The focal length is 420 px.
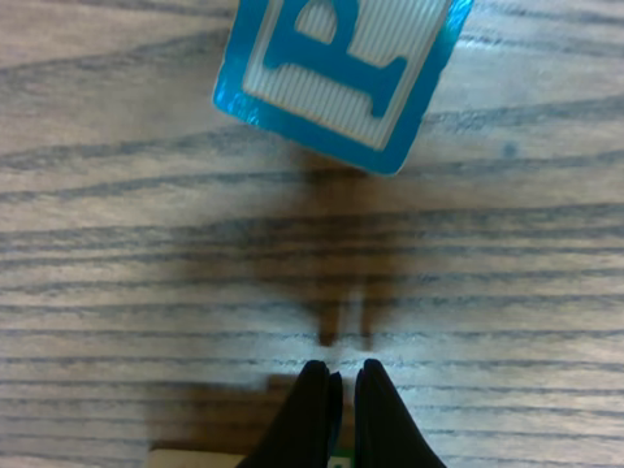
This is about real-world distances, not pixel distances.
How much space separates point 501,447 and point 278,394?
6.1cm

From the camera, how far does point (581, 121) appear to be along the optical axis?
0.084m

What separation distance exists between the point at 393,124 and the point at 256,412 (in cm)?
8.7

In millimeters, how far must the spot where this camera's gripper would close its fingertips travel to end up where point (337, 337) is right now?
13

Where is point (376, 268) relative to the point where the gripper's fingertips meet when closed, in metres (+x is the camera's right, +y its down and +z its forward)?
(0.011, -0.026, 0.003)

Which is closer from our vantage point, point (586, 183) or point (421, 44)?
point (421, 44)

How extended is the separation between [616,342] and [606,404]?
1.8 cm

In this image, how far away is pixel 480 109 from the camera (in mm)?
86

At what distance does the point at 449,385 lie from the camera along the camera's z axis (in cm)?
10.5

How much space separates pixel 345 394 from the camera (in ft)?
0.252

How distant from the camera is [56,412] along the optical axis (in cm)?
12.0

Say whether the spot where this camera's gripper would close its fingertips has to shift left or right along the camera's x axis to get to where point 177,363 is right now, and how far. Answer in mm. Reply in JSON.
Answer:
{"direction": "left", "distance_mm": 38}

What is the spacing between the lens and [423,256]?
0.315 ft

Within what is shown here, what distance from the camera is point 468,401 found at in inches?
4.18

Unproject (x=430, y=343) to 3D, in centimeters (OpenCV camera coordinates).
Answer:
(2.9, 2.7, 10.3)

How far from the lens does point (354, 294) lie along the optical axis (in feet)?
0.330

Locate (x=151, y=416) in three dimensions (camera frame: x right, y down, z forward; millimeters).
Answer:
(-44, 50, 117)

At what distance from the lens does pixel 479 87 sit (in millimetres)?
84

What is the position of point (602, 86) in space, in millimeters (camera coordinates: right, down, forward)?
(59, -30, 82)

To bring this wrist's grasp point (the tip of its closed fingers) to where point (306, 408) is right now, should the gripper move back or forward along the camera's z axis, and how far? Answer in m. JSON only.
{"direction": "back", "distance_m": 0.023}

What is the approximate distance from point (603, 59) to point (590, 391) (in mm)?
79

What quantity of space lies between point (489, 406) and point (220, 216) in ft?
0.272

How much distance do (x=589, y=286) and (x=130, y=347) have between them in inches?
4.48

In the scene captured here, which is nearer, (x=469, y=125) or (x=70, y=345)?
(x=469, y=125)

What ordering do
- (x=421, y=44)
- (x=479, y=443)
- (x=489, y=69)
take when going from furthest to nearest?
(x=479, y=443) > (x=489, y=69) > (x=421, y=44)

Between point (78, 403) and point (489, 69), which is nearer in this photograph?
point (489, 69)

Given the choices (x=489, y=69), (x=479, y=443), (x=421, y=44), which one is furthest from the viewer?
(x=479, y=443)
